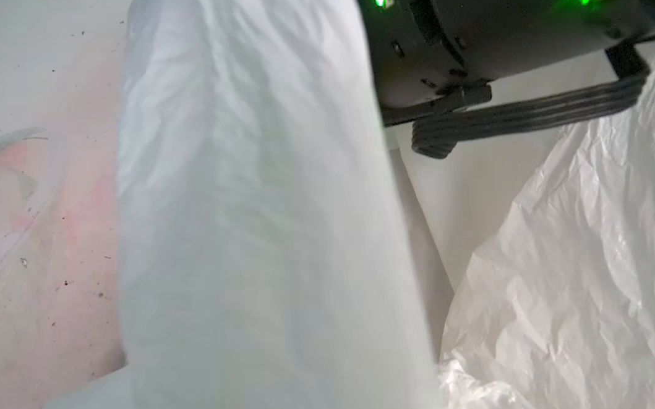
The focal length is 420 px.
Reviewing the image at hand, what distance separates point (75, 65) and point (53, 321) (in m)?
0.222

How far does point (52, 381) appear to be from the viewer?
0.944 feet

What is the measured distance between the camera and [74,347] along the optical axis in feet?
0.974

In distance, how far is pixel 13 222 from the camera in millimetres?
352

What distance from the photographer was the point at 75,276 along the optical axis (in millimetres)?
322

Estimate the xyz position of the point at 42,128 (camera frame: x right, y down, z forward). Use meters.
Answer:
(-0.221, -0.053, 0.395)

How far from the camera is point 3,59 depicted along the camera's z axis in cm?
44.1

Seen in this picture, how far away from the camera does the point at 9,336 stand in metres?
0.307

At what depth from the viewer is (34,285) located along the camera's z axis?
0.324 metres

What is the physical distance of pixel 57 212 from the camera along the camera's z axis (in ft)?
1.152

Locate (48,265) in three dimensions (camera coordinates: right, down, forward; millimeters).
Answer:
(-188, 42, 330)

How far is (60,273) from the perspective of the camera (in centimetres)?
32.5

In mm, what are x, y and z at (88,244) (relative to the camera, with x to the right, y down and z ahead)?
(-165, 30, 334)

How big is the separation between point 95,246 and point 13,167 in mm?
103
